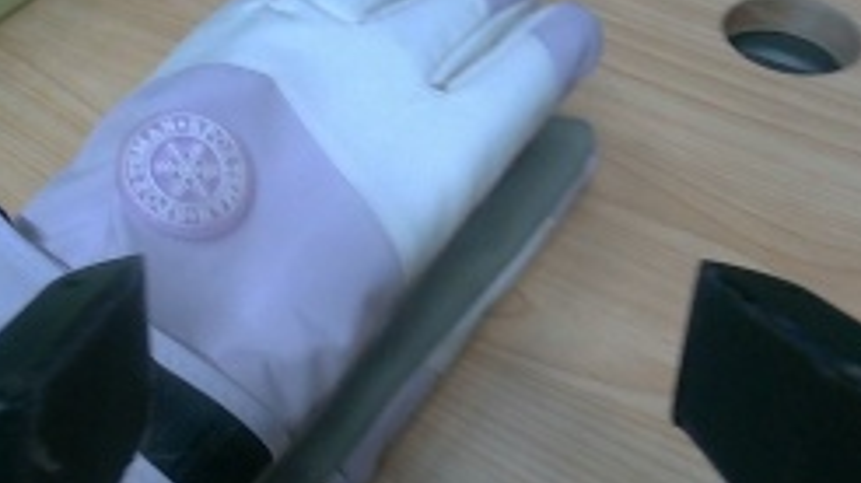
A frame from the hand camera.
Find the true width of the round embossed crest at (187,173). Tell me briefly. Maybe 3.0 cm.
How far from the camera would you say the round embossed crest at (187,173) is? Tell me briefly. It's about 16.7 cm away.
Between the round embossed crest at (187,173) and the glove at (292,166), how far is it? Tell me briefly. Best guess: 2.4 cm.
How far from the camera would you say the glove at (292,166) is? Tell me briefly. The depth is 17.3 cm.
